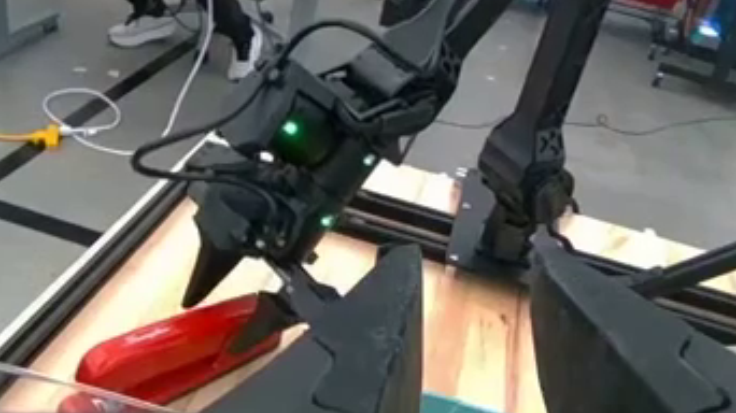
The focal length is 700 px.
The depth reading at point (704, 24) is 4.185 m.
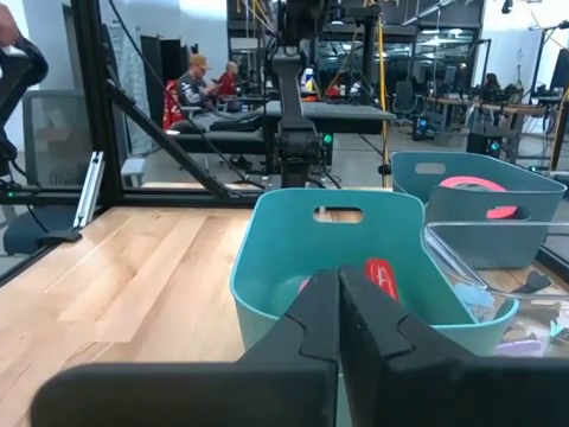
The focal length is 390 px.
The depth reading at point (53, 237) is 0.595 m.
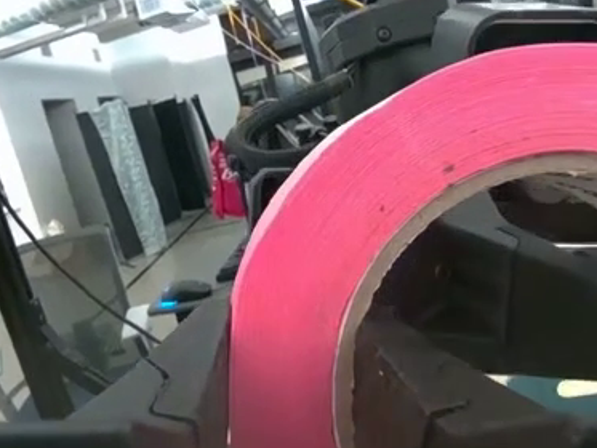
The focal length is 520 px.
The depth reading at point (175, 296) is 1.183 m.
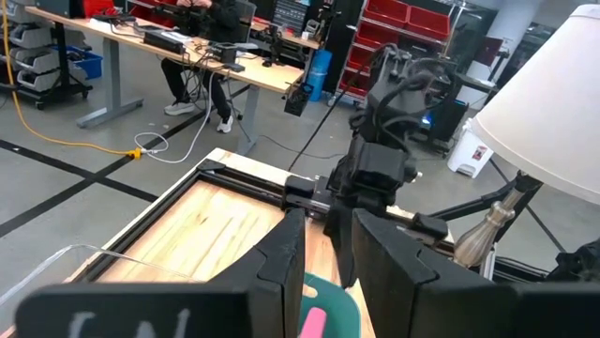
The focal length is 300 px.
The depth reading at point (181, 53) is 2.058 m.
